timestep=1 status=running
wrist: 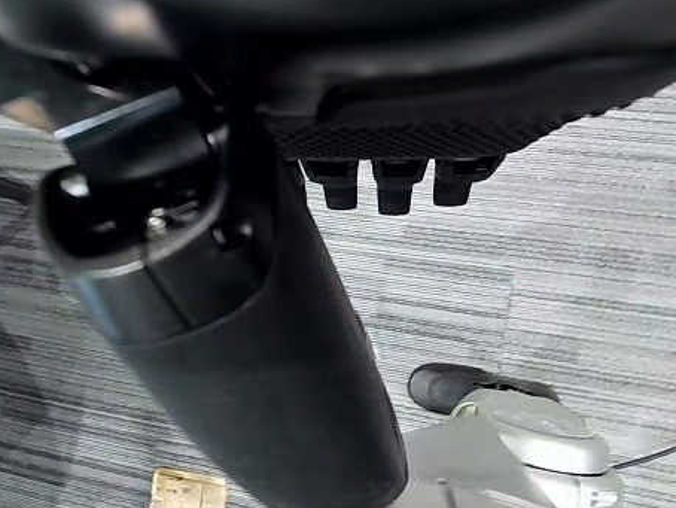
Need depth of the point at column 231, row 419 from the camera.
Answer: The z-distance from the camera to the point at column 231, row 419 is 59 mm.
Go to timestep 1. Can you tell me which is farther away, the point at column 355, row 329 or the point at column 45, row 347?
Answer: Depth comparison of the point at column 355, row 329 and the point at column 45, row 347: the farther is the point at column 45, row 347.
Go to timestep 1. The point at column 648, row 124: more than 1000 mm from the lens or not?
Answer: no
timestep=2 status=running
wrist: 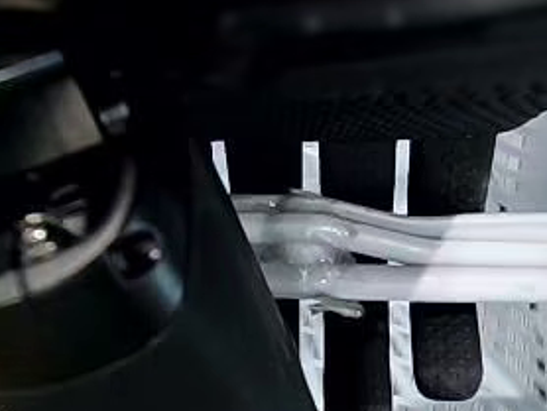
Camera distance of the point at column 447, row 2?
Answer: The point at column 447, row 2 appears at a camera distance of 51 mm.
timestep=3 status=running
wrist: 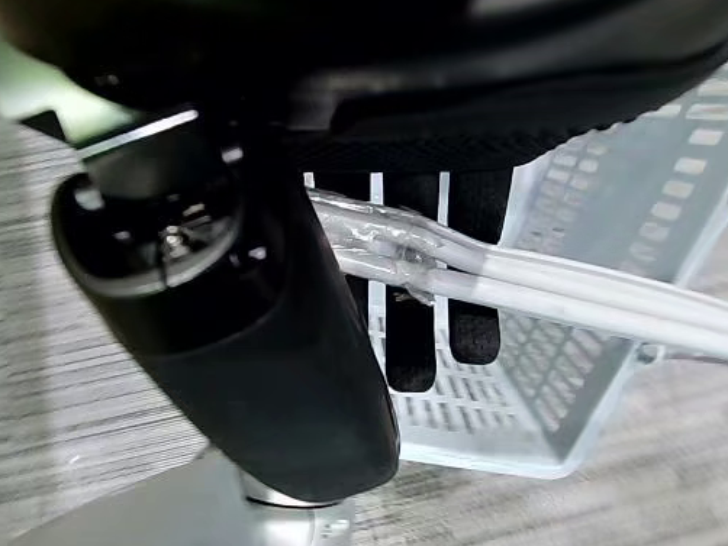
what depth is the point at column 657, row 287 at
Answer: The camera sees the point at column 657, row 287 at a depth of 121 mm.
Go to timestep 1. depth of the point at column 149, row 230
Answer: Seen from the camera, the point at column 149, row 230 lies at a depth of 49 mm.
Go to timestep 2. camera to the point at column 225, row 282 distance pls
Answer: The camera sees the point at column 225, row 282 at a depth of 60 mm.
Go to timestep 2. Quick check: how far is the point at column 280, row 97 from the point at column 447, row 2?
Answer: Between the point at column 280, row 97 and the point at column 447, row 2, the distance is 19 mm.
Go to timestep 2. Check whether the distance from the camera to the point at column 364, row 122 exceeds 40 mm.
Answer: yes
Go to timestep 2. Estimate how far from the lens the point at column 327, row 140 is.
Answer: Relative to the camera, the point at column 327, row 140 sits at a depth of 76 mm.
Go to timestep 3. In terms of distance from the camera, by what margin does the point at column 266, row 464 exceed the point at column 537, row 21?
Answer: The point at column 266, row 464 is farther from the camera than the point at column 537, row 21 by 29 mm.
